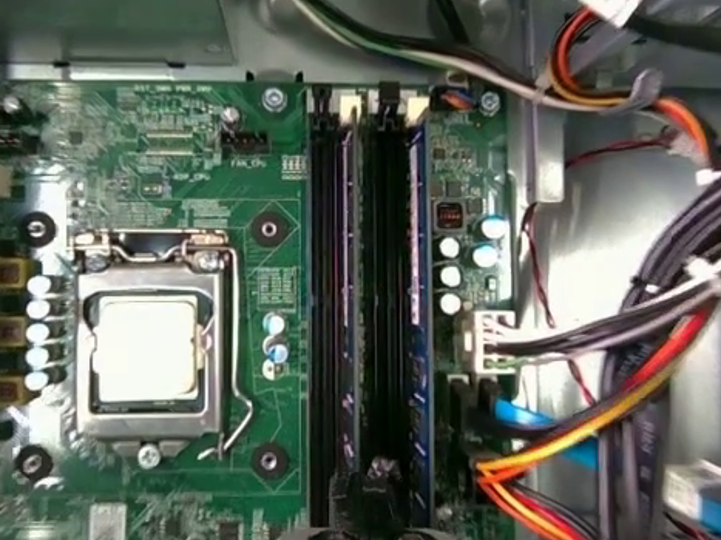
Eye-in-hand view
what is distance of the processor socket at pixel <148, 351> to the camera
No need to be exact. -> The processor socket at pixel <148, 351> sits about 7 inches away.
what is distance of the black memory slot rails at pixel <382, 298> to the camera
No need to be exact. -> The black memory slot rails at pixel <382, 298> sits about 8 inches away.
what is distance of the surface at <649, 459> to the camera
No need to be exact. -> The surface at <649, 459> sits about 6 inches away.
what is distance of the surface at <272, 280> to the camera
No need to be exact. -> The surface at <272, 280> sits about 8 inches away.
what is distance of the surface at <556, 485> to the camera
No need to be exact. -> The surface at <556, 485> sits about 9 inches away.
what is distance of the surface at <349, 381> to the camera
No need to be exact. -> The surface at <349, 381> sits about 8 inches away.
the surface at <101, 36> further than 3.1 inches from cam
Yes or no? -> yes
